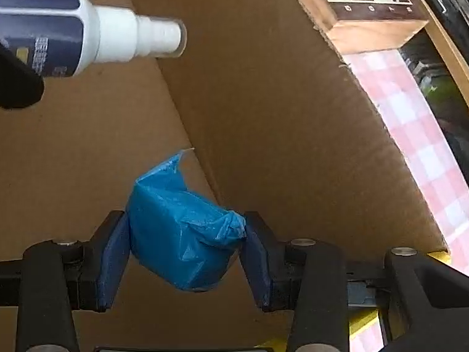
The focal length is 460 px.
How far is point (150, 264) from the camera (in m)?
0.136
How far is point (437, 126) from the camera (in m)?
0.367
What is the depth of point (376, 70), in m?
0.367
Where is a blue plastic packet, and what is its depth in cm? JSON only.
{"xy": [183, 238], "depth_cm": 12.7}
